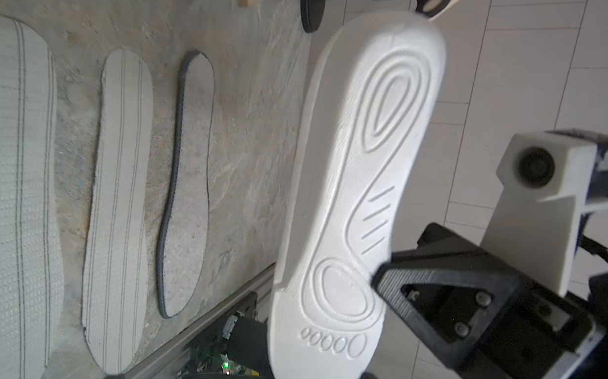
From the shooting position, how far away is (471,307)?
8.71 inches

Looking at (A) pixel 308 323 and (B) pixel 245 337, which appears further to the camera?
(B) pixel 245 337

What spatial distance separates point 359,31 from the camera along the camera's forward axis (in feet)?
0.49

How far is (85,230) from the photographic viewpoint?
0.694 feet

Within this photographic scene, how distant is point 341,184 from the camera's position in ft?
0.56

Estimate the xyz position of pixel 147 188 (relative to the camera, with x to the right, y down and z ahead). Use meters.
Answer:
(-0.138, 0.000, 0.268)

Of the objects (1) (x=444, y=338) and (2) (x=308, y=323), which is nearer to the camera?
(2) (x=308, y=323)

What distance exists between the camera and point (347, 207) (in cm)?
17.7

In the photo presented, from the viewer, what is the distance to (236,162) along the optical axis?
429mm

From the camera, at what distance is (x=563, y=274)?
0.740 ft

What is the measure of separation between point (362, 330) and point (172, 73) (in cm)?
24.2

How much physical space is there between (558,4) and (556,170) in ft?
1.93

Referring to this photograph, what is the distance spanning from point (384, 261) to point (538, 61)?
62.8cm

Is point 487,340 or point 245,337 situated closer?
point 487,340

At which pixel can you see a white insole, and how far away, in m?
(352,194), 0.175 m

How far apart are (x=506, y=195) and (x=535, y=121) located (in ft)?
1.69

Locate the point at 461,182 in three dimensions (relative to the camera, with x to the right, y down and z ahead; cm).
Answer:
(28.9, -1.0, 70.2)

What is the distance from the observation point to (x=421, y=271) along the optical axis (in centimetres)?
21.0
